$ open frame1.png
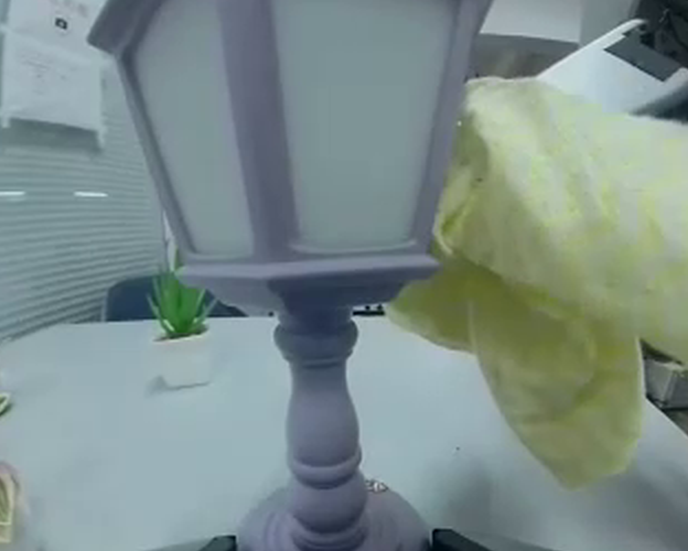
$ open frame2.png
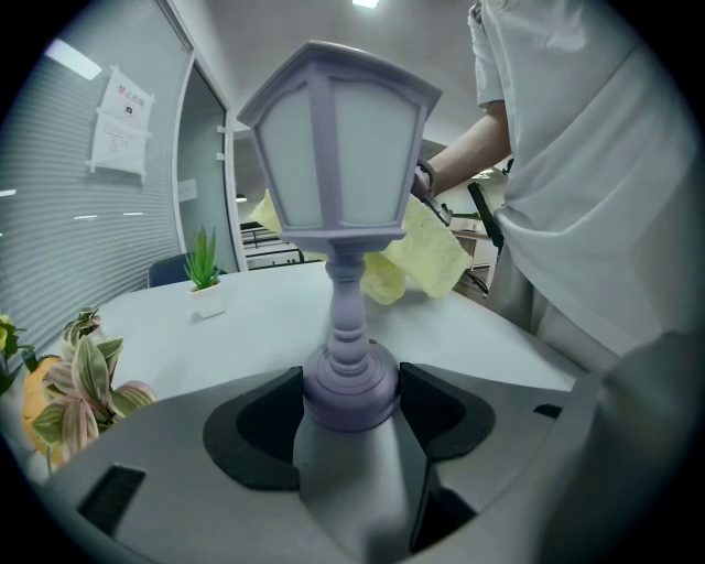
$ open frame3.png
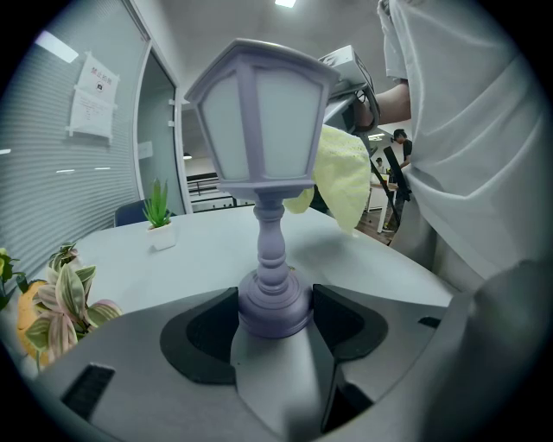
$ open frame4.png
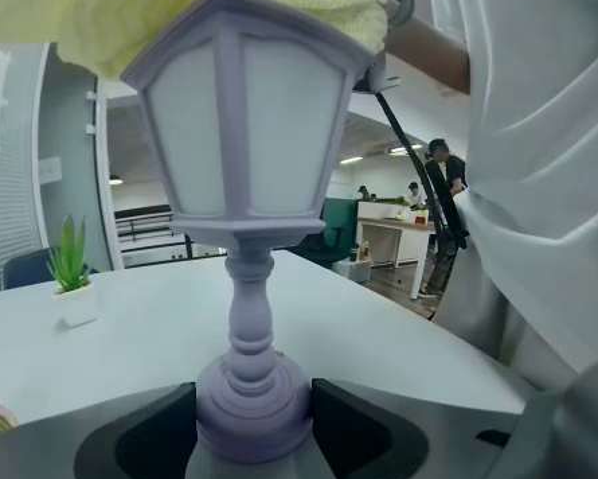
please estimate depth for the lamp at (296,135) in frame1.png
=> The lamp at (296,135) in frame1.png appears at a camera distance of 4.9 cm.
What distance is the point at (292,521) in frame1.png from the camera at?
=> Seen from the camera, the point at (292,521) in frame1.png lies at a depth of 6.4 cm.
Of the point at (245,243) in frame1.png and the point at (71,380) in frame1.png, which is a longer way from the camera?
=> Between the point at (245,243) in frame1.png and the point at (71,380) in frame1.png, the object deeper in the scene is the point at (71,380) in frame1.png.
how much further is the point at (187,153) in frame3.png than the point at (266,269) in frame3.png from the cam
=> From the camera, the point at (187,153) in frame3.png is more distant than the point at (266,269) in frame3.png by 239.3 cm.
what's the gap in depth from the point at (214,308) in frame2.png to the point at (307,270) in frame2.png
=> How much farther the point at (307,270) in frame2.png is than the point at (214,308) in frame2.png from the camera: 21.6 cm.
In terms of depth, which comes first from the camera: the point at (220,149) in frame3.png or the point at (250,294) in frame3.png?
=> The point at (220,149) in frame3.png and the point at (250,294) in frame3.png differ in depth, and the closer of them is the point at (220,149) in frame3.png.
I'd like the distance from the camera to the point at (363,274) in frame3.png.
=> From the lens, the point at (363,274) in frame3.png is about 15.0 cm away.
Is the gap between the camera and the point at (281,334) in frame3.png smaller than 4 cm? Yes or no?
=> no
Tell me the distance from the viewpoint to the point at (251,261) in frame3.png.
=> The point at (251,261) in frame3.png lies at roughly 18.6 cm from the camera.
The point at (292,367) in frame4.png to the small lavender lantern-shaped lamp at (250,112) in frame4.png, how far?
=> Between the point at (292,367) in frame4.png and the small lavender lantern-shaped lamp at (250,112) in frame4.png, the distance is 10.3 cm.
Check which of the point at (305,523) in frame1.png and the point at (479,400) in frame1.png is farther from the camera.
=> Of the point at (305,523) in frame1.png and the point at (479,400) in frame1.png, the one farther from the camera is the point at (479,400) in frame1.png.
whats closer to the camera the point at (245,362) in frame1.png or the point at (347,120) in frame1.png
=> Measured from the camera, the closer of the point at (245,362) in frame1.png and the point at (347,120) in frame1.png is the point at (347,120) in frame1.png.
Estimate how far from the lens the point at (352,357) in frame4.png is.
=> The point at (352,357) in frame4.png appears at a camera distance of 16.1 cm.
